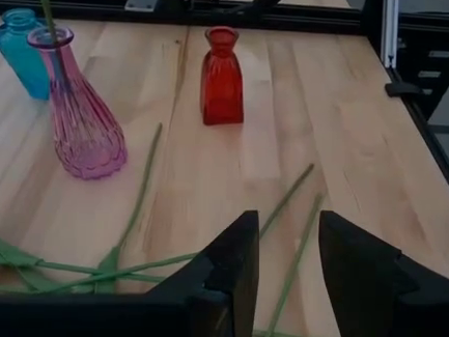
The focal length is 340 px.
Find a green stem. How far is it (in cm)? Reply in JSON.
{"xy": [290, 277], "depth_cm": 30.5}
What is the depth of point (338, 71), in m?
0.545
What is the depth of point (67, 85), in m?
0.296
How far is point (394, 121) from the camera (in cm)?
47.0
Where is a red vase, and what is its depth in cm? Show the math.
Position in the image: (221, 99)
Endpoints: (219, 27), (222, 123)
Size in the image = √((222 - 219)² + (123 - 27)²) = 96 px
Physical size ≈ 11.4 cm
Distance from the camera = focal length · physical size / size in the image = 340 · 11.4 / 96 = 40.4 cm
